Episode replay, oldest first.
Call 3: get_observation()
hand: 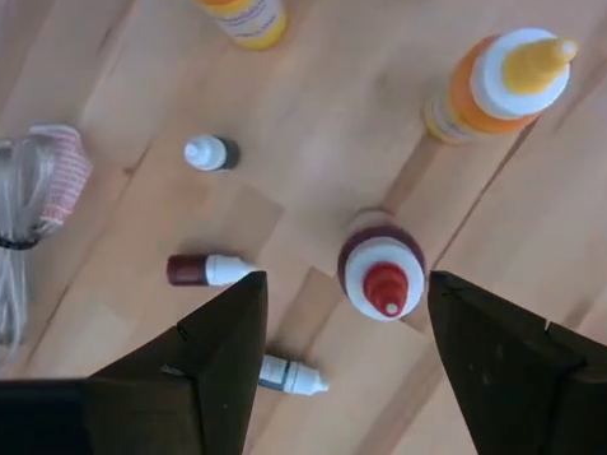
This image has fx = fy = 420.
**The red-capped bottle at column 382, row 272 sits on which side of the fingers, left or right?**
Right

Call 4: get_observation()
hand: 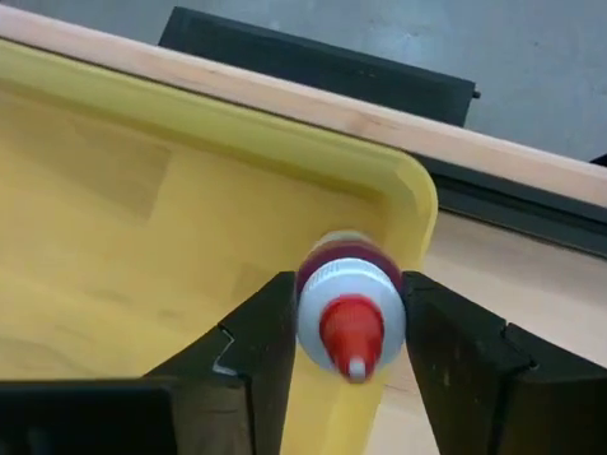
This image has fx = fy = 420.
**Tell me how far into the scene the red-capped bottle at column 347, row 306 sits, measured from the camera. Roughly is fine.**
About 9 cm

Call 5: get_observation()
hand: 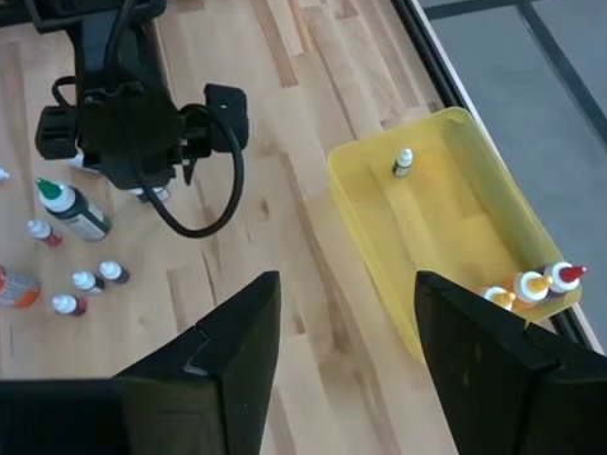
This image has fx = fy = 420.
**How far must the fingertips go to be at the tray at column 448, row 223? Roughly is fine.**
About 43 cm

